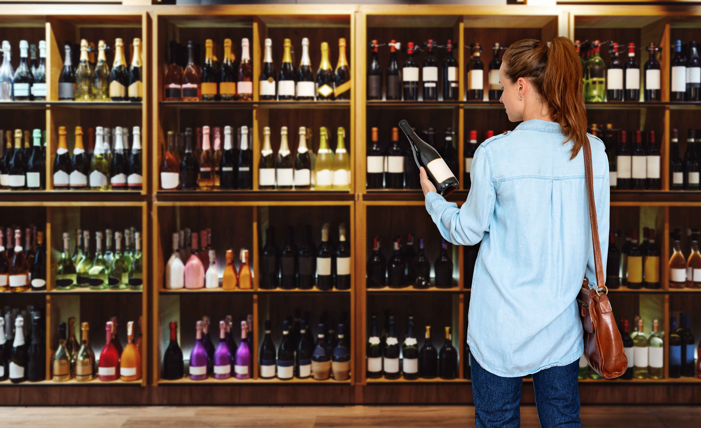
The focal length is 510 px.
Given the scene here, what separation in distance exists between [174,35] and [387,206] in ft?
4.88

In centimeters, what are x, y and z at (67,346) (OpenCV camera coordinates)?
(-148, 69, 264)

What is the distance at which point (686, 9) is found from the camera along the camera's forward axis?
2480 millimetres

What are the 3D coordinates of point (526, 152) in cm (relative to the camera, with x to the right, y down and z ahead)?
(40, -14, 115)

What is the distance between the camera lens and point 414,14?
2.51 meters

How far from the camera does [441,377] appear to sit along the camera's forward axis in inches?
102

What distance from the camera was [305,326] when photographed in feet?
8.77

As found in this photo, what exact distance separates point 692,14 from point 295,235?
2.30 meters

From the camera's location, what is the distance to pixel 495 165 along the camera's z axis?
3.80 ft

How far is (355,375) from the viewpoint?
2.57m

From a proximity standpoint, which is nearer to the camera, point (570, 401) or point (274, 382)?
point (570, 401)

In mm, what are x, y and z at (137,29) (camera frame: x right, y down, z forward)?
(-1190, -1031, 2830)

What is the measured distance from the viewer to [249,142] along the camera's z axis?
2707 millimetres

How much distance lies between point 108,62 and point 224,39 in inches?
24.6

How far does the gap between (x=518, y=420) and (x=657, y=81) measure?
6.72ft

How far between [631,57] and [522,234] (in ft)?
6.11

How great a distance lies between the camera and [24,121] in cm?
283

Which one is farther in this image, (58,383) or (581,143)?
(58,383)

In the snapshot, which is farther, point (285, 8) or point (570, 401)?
point (285, 8)

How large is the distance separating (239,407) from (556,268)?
1952 mm

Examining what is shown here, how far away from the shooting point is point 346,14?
249 centimetres
